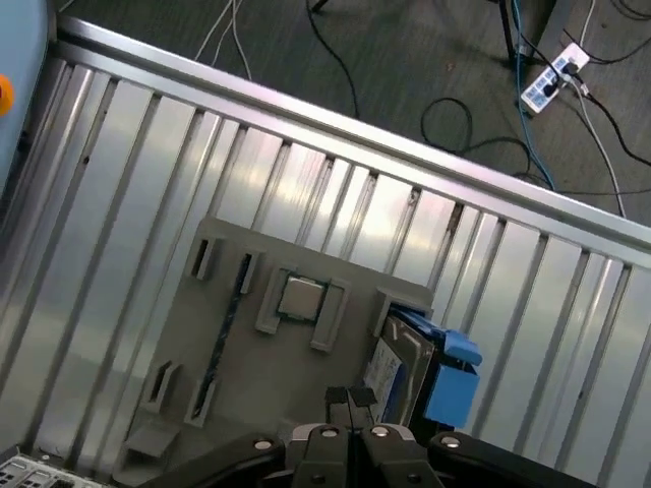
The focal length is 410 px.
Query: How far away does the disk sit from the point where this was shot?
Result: 9.9 inches
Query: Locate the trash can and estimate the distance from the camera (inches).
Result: I can't see the trash can here.
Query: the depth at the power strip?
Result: 46.8 inches
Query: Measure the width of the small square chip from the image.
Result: 1.2 inches
